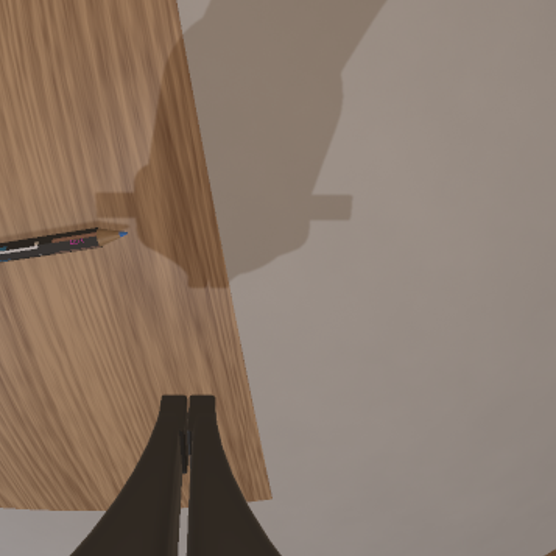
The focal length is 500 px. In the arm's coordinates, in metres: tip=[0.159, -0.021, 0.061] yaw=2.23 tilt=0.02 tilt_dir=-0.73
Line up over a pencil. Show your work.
Pencil: pixel (17, 249)
Spot straight below the gripper: (200, 308)
Error right in the picture ≈ -0.079 m
Error up in the picture ≈ 0.031 m
Picture right, in the arm's axes = (cos(yaw), sin(yaw)) = (cos(2.23), sin(2.23)) = (-0.612, 0.790)
Picture up, in the arm's axes = (-sin(yaw), cos(yaw)) = (-0.790, -0.612)
Move = error right * picture right + error up * picture up = -0.079 * (-0.612, 0.790) + 0.031 * (-0.790, -0.612) = (0.024, -0.081) m
New position = tip + move = (0.159, -0.021) + (0.024, -0.081) = (0.183, -0.102) m
Distance to move = sqrt(0.024^2 + (-0.081)^2) = 0.084 m
Lined up already (within 0.02 m)? 0.084 >= 0.02, so no
